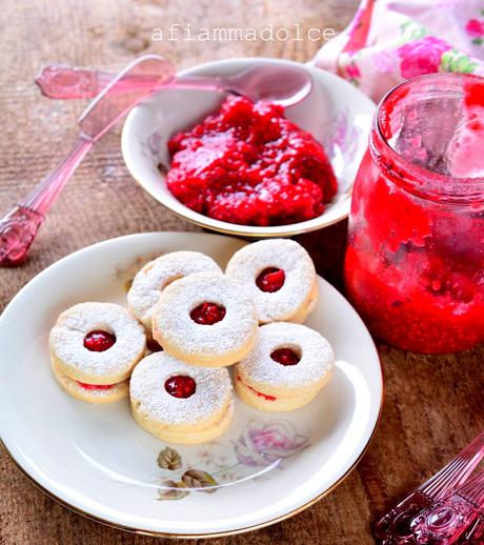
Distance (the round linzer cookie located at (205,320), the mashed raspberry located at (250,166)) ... 4.6 in
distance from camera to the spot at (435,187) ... 20.5 in
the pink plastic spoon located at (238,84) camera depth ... 26.3 in
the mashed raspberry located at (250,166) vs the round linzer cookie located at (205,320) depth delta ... 3.4 in
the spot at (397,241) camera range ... 21.8 in
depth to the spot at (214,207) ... 23.9 in
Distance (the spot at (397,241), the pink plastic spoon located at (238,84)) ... 6.5 in
